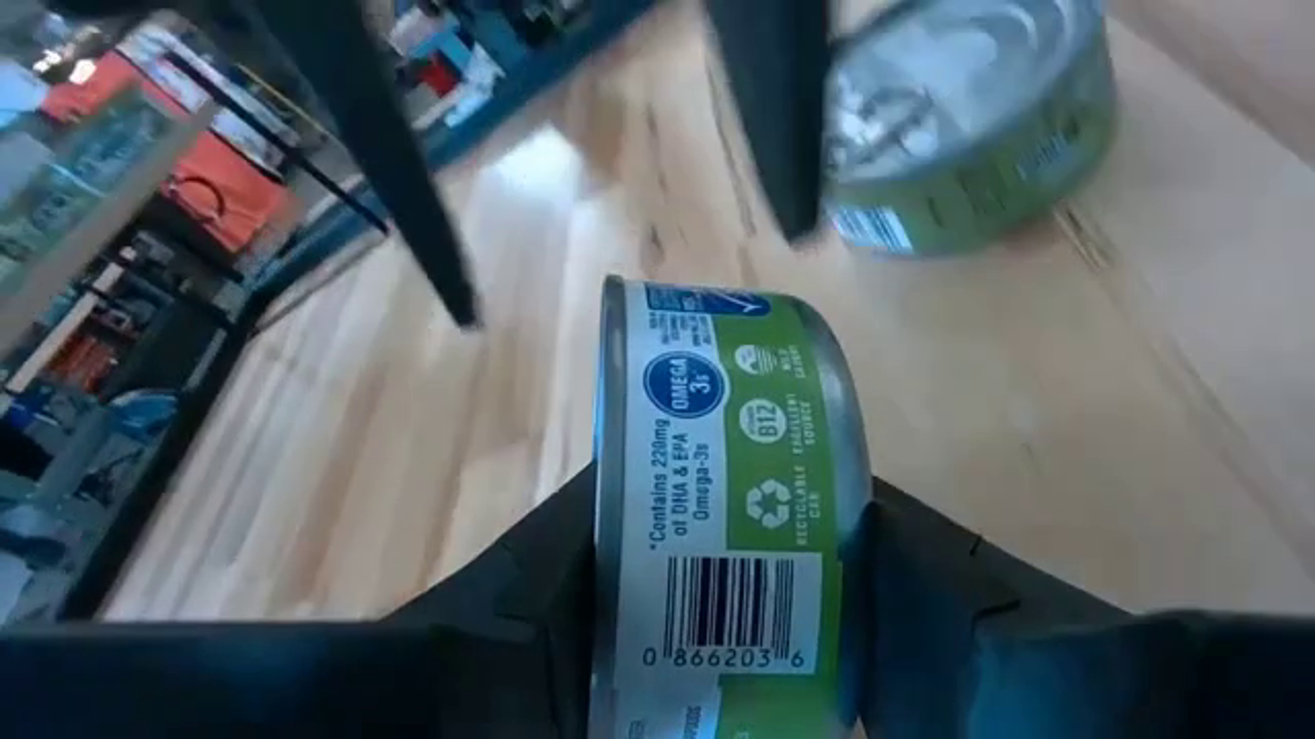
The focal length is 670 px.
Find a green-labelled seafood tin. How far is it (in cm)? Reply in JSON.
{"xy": [724, 473], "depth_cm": 7.7}
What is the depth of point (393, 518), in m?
0.281
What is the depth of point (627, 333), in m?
0.087
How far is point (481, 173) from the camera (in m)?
0.472
